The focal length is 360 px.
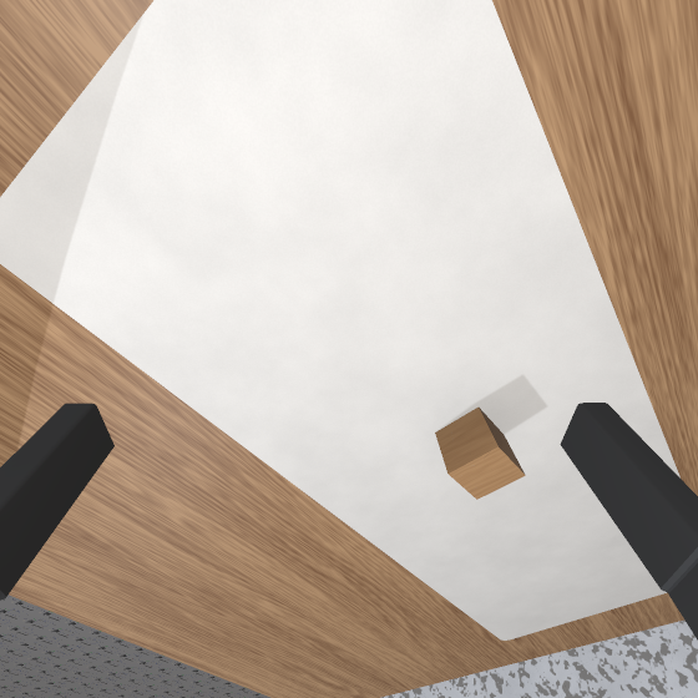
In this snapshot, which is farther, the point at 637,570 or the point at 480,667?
the point at 480,667

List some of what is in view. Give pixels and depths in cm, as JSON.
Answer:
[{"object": "block", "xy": [478, 454], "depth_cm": 20.8}]

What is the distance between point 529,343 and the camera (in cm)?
20.6

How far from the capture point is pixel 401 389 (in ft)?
0.725

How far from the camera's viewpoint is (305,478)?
26.2 cm

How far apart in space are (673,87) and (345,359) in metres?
0.182

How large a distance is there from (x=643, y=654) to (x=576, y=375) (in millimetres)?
520

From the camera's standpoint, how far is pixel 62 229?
0.545 feet

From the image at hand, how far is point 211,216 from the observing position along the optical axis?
6.48 inches

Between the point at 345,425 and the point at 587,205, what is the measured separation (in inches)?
6.90

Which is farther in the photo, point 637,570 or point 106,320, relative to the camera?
point 637,570

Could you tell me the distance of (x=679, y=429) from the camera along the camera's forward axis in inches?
9.69

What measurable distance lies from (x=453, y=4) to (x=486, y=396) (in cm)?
18.7

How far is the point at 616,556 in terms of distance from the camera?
0.332 meters

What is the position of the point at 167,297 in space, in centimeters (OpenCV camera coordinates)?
(-9.3, -2.6, 18.5)

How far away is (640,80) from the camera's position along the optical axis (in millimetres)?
142

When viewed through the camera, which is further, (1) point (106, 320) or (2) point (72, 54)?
(1) point (106, 320)

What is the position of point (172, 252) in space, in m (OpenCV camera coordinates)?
(-0.084, -0.046, 0.173)
